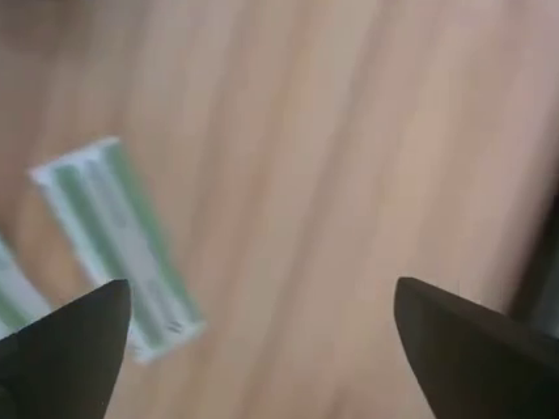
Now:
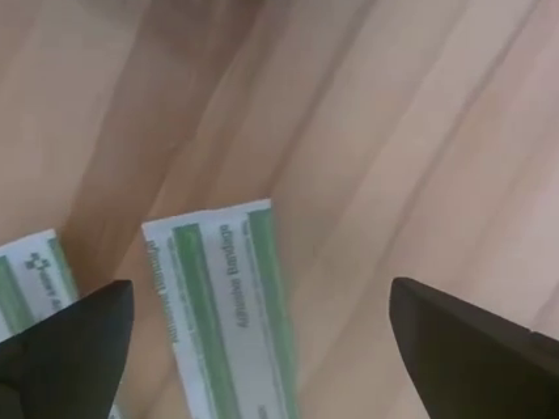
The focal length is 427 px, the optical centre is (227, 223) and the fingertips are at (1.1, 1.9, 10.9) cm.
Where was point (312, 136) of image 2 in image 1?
[134, 87]
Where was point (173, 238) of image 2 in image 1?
[56, 178]
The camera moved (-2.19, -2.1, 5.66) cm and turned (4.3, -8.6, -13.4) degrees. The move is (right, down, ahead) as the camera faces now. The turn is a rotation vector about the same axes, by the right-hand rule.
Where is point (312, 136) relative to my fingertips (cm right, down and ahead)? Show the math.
In image 1: (134, 87)
Lens distortion: small
Corrected for the turn = (134, 87) rotated by (-4.3, 8.6, 13.4) degrees = (229, 113)
Disparity in x = 229 - 312 = -83 px
Pixels from centre = 229 - 227 = 2 px
Depth = (focal length · move right - pixels from centre · move ahead) / disparity = (427 · (-2.19) - 2 · 5.66) / (-83) = (-935.13 - 11.32) / (-83) = -946.45 / (-83) = 11.4 cm
Right of the camera = (x - centre x) · depth / focal length = (312 - 227) · 11.4 / 427 = 2.3 cm
Down from the camera = (y - centre y) · depth / focal length = (136 - 223) · 11.4 / 427 = -2.3 cm
From the fingertips = (right, down, depth) - fingertips = (2.3, -2.3, 11.4) - (1.1, 1.9, 10.9) = (1.2, -4.2, 0.5) cm
Between the fingers? no
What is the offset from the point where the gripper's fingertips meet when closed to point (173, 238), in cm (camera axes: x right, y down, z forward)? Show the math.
In image 1: (56, 178)
Lens distortion: small
Corrected for the turn = (56, 178) rotated by (-4.3, 8.6, 13.4) degrees = (138, 182)
Disparity in y = 182 - 238 = -56 px
Pixels from centre = 182 - 223 = -41 px
Depth = (focal length · move down - pixels from centre · move ahead) / disparity = (427 · (-2.1) - (-41) · 5.66) / (-56) = (-896.7 - (-232.06)) / (-56) = -664.64 / (-56) = 11.9 cm
Right of the camera = (x - centre x) · depth / focal length = (173 - 227) · 11.9 / 427 = -1.5 cm
Down from the camera = (y - centre y) · depth / focal length = (238 - 223) · 11.9 / 427 = 0.4 cm
From the fingertips = (right, down, depth) - fingertips = (-1.5, 0.4, 11.9) - (1.1, 1.9, 10.9) = (-2.6, -1.5, 1.0) cm
Between the fingers? maybe
